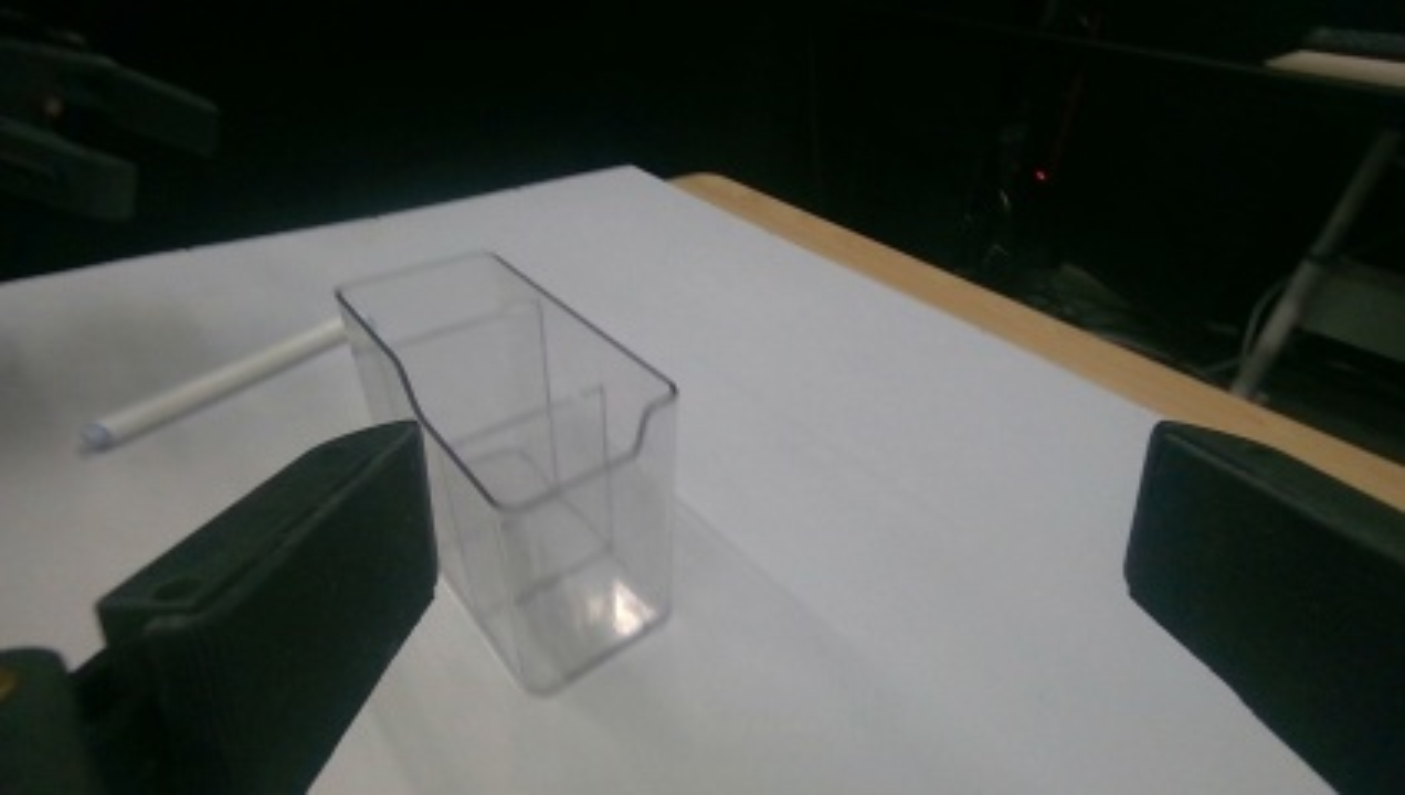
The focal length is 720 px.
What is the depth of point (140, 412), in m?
0.34
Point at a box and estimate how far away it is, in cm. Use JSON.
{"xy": [515, 455], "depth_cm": 23.6}
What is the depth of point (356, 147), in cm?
73.2
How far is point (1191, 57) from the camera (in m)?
1.00
